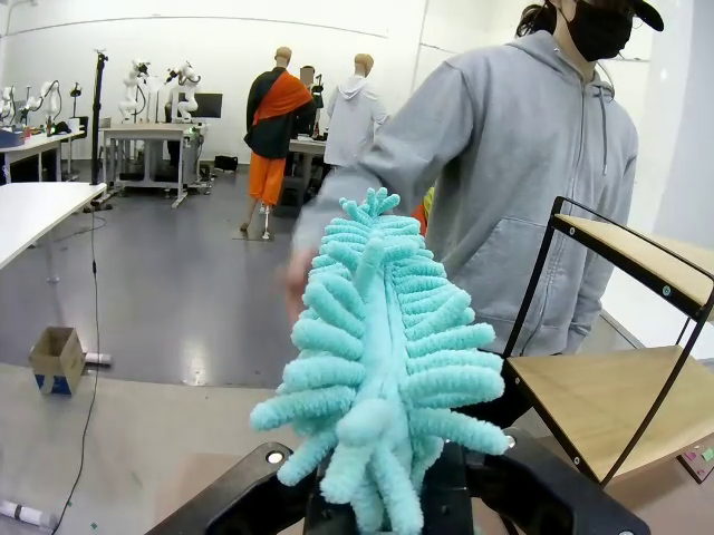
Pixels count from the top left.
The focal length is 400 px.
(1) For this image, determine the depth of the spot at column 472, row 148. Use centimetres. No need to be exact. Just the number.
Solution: 65
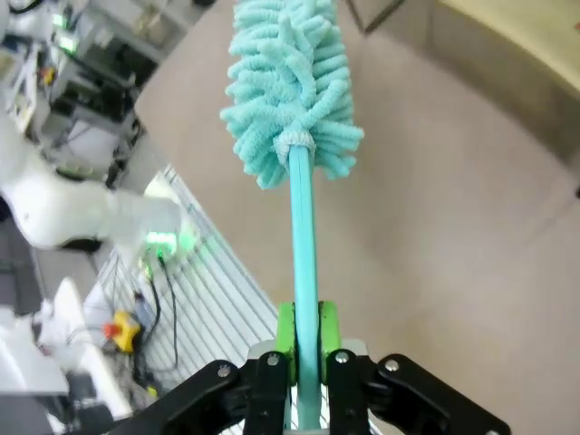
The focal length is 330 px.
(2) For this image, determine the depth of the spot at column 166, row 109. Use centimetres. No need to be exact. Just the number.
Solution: 64
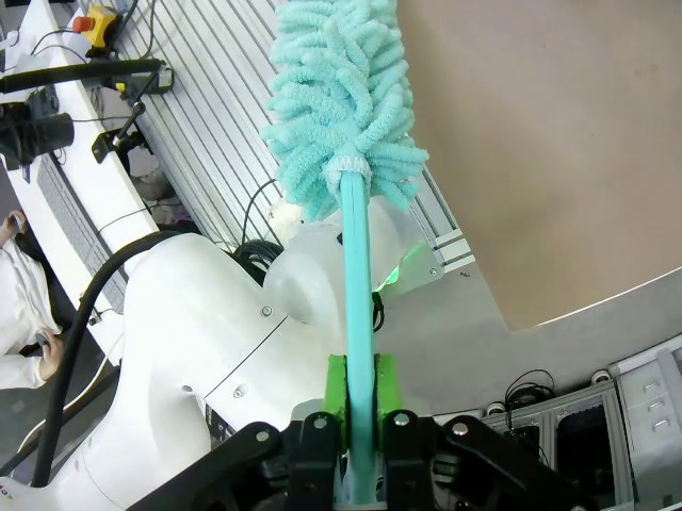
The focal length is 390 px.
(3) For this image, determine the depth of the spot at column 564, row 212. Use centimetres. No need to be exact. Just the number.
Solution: 36
